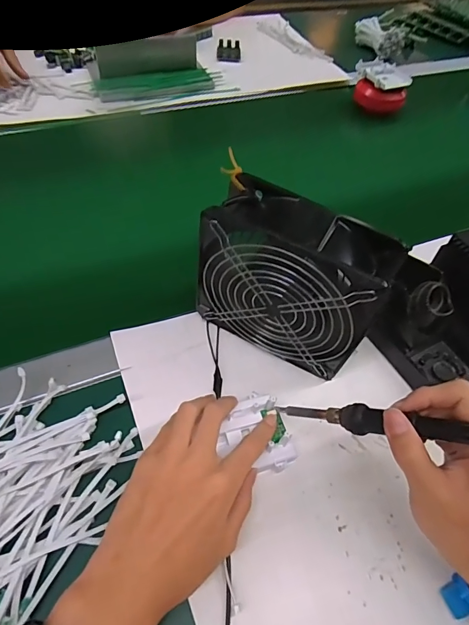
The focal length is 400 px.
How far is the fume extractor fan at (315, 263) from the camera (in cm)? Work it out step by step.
Edges: (200, 215), (385, 305)
True size ≈ 17.9 cm
Size in pixels = √((385 - 200)² + (305 - 215)²) = 206 px
Distance from the camera = focal length × true size / size in pixels = 400 × 17.9 / 206 = 34.8 cm
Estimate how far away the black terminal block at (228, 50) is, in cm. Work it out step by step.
Edges: (216, 51), (240, 51)
True size ≈ 4.8 cm
Size in pixels = 240 - 216 = 24 px
Distance from the camera = focal length × true size / size in pixels = 400 × 4.8 / 24 = 80.0 cm
